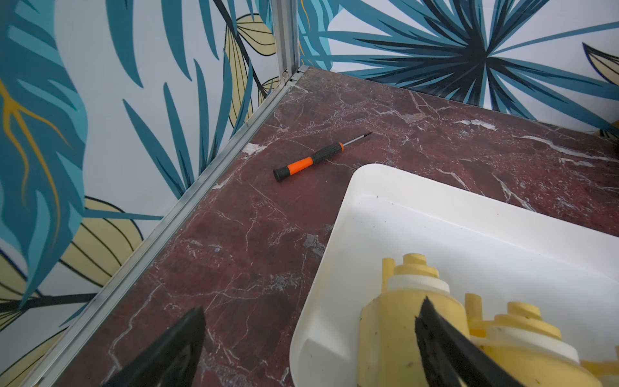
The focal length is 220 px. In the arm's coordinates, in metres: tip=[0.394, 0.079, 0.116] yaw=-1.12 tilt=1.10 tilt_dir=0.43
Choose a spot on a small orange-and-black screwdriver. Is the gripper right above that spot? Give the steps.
Small orange-and-black screwdriver: pixel (329, 151)
Going straight down, the gripper lands at: (305, 333)
Error right in the picture ~ 0.030 m
Error up in the picture ~ 0.186 m
Picture right, in the arm's axes = (cos(yaw), sin(yaw)) = (cos(-1.12), sin(-1.12)) = (0.436, -0.900)
Picture up, in the arm's axes = (-sin(yaw), cos(yaw)) = (0.900, 0.436)
Move = error right * picture right + error up * picture up = 0.030 * (0.436, -0.900) + 0.186 * (0.900, 0.436) = (0.180, 0.054) m
Target = tip + move = (0.394, 0.079) + (0.180, 0.054) = (0.574, 0.133) m
Distance to move = sqrt(0.180**2 + 0.054**2) = 0.188 m
Lined up (within 0.02 m)? 0.188 >= 0.02, so no
